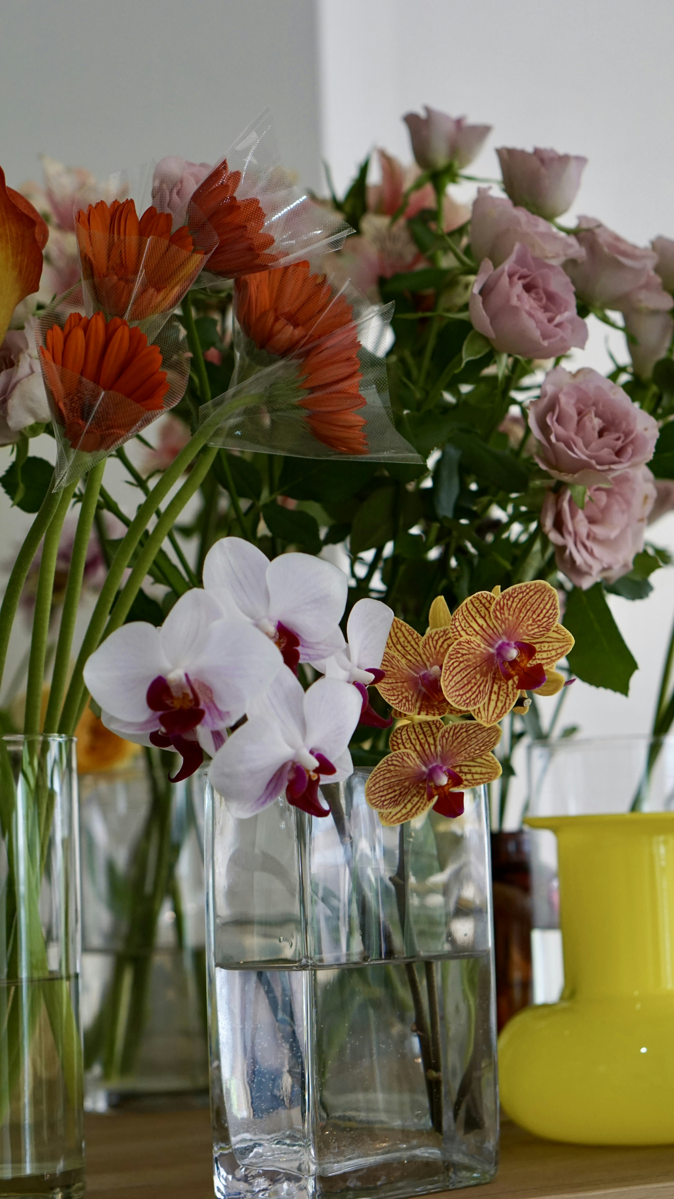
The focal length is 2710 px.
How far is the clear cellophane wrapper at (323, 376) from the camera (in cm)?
139.8
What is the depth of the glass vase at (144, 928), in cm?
175.6
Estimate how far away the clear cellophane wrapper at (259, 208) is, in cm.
140.5
